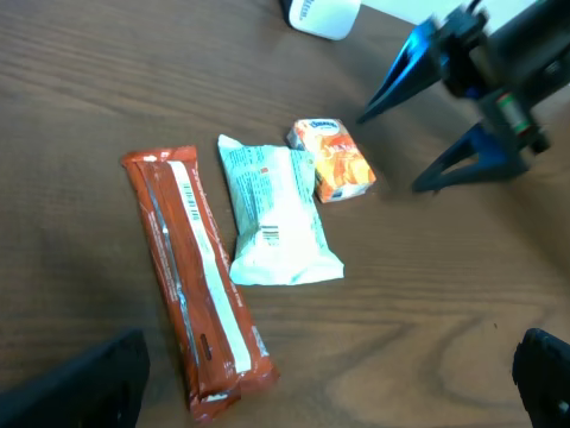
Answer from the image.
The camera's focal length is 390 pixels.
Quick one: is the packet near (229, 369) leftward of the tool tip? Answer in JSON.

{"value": true}

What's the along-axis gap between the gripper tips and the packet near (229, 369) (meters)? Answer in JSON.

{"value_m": 0.080}

